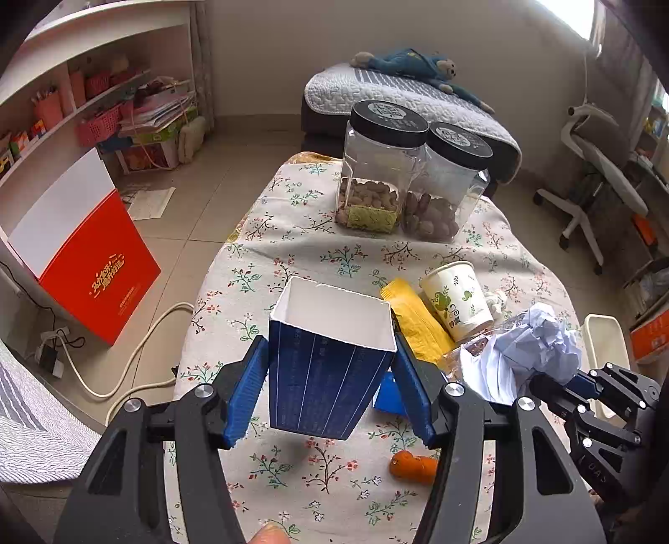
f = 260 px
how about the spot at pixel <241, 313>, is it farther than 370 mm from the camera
nope
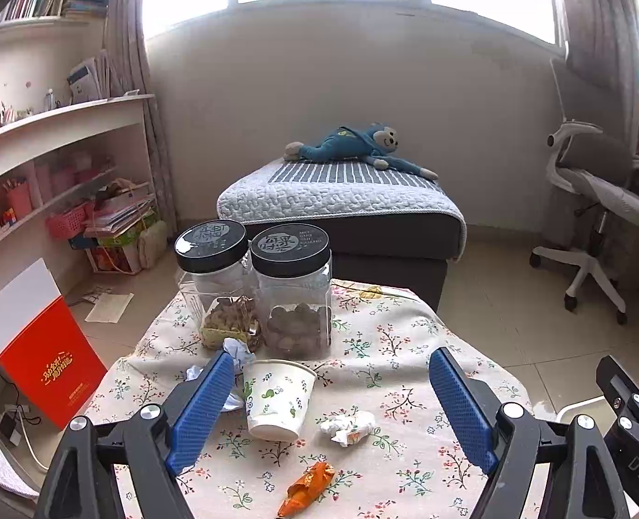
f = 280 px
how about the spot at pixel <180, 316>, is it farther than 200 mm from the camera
yep
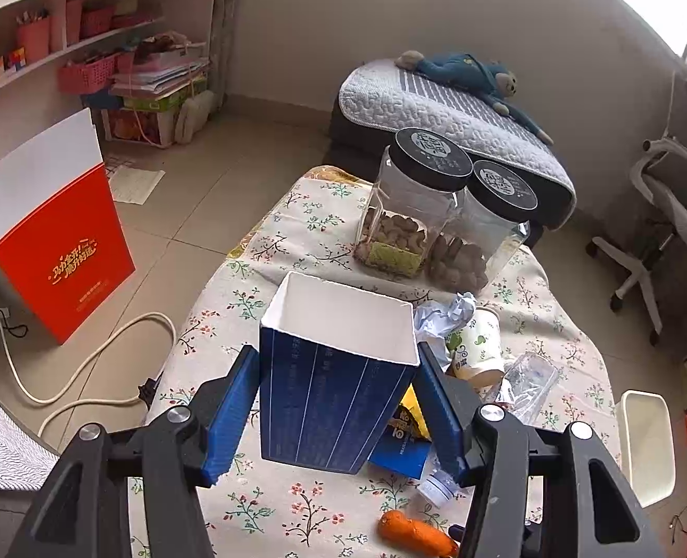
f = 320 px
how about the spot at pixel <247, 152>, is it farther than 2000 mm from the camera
nope
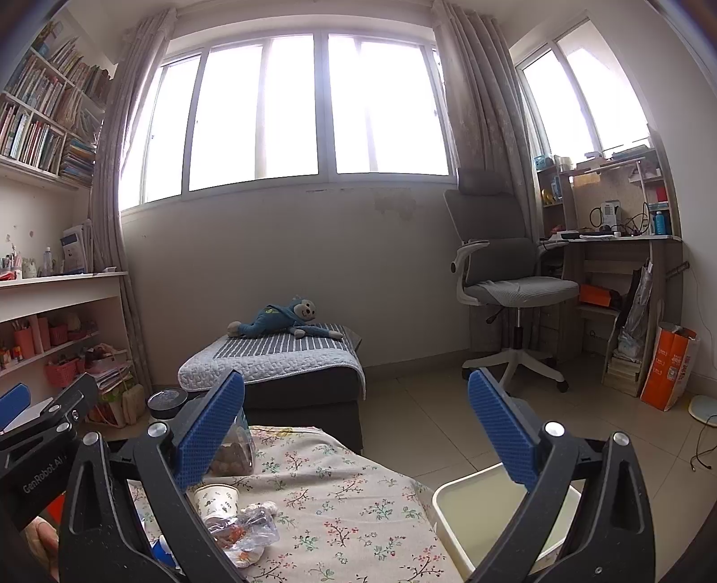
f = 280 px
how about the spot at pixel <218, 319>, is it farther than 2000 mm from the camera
nope
